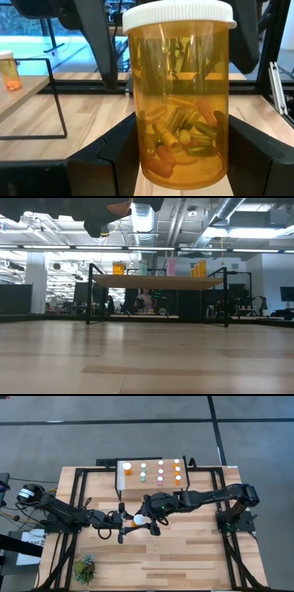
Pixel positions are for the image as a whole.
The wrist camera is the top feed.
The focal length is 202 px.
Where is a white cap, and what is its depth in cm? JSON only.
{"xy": [177, 13], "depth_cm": 7.1}
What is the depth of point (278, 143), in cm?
6.8
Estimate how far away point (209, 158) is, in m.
0.08
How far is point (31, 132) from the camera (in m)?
0.46
